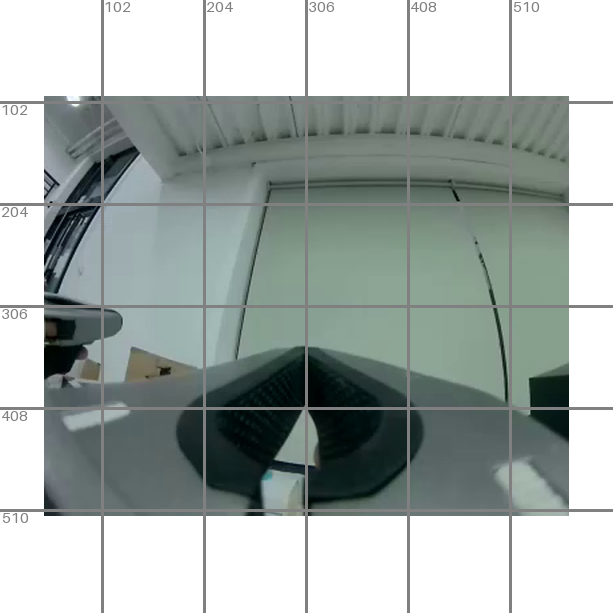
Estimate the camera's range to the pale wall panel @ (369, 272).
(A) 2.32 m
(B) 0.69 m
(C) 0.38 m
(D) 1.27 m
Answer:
D
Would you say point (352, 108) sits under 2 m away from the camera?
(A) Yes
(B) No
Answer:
A
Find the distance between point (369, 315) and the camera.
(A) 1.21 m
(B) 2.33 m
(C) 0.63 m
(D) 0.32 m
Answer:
A
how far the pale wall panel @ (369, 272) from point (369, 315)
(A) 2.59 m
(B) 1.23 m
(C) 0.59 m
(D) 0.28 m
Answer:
D
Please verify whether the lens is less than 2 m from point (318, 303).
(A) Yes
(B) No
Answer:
A
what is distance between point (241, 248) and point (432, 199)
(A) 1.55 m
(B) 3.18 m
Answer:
A
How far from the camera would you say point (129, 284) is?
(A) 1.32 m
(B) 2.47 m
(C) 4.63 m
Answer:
A
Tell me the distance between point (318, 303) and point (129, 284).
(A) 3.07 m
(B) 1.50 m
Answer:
B
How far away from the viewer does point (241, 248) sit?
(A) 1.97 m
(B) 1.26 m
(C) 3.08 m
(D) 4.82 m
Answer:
B
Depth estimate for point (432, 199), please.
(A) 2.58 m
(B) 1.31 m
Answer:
B
